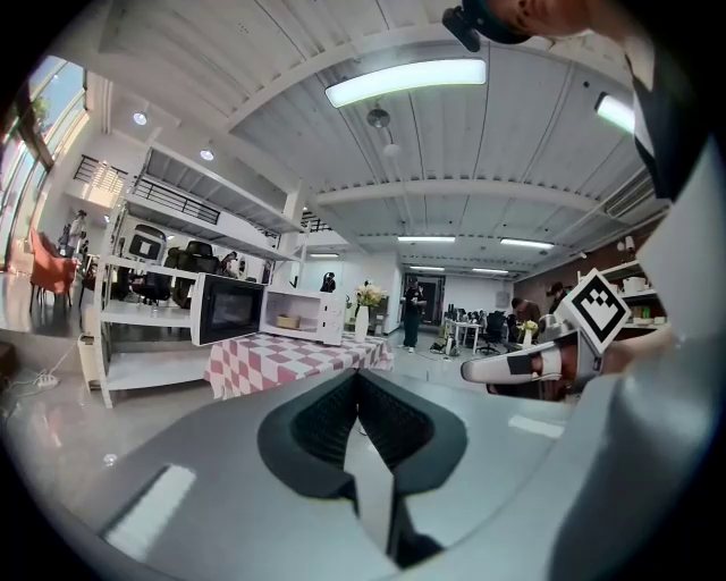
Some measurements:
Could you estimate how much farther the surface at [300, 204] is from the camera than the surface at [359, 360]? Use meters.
The surface at [300, 204] sits 1.82 meters further back.

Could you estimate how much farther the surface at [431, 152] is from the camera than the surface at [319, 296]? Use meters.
The surface at [431, 152] sits 0.90 meters further back.

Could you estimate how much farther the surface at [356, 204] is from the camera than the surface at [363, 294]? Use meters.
The surface at [356, 204] sits 2.25 meters further back.

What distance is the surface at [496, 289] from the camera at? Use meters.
It's about 4.69 meters away.

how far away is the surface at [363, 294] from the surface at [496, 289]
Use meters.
The distance is about 5.80 meters.

